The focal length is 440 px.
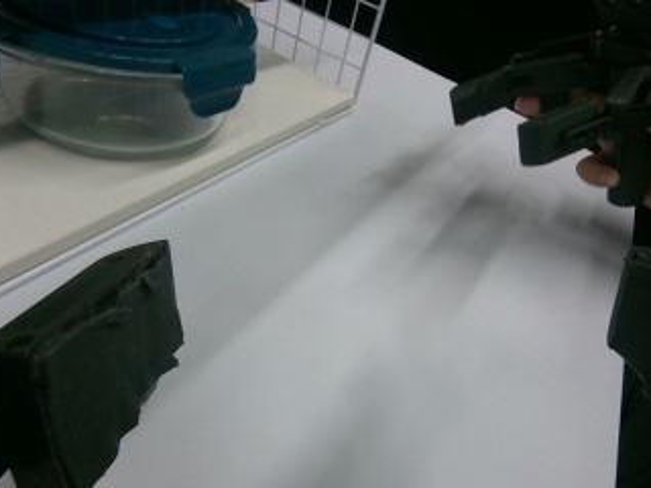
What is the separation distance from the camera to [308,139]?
349mm

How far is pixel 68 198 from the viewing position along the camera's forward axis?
22.5cm

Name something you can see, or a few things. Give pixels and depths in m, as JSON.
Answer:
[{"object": "container", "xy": [112, 82], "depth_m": 0.214}]

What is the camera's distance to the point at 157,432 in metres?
0.168

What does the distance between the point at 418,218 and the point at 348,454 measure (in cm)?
17.5

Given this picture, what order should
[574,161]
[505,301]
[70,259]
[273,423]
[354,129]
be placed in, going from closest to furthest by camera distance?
[273,423]
[70,259]
[505,301]
[354,129]
[574,161]

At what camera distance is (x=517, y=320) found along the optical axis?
0.845ft

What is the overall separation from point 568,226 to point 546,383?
0.567ft

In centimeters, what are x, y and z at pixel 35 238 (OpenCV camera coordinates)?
(-12.9, -0.2, 20.3)

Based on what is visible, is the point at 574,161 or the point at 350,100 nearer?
the point at 350,100

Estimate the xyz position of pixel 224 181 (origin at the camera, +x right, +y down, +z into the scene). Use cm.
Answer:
(-6.4, -4.0, 28.6)

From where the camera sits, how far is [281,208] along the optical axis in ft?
0.921

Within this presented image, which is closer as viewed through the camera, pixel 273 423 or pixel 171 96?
pixel 273 423

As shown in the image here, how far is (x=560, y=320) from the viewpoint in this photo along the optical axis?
0.874 ft

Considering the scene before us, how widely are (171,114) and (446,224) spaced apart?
191 millimetres

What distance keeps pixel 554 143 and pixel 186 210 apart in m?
0.201

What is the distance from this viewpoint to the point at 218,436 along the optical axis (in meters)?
0.172

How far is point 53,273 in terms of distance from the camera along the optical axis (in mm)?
207
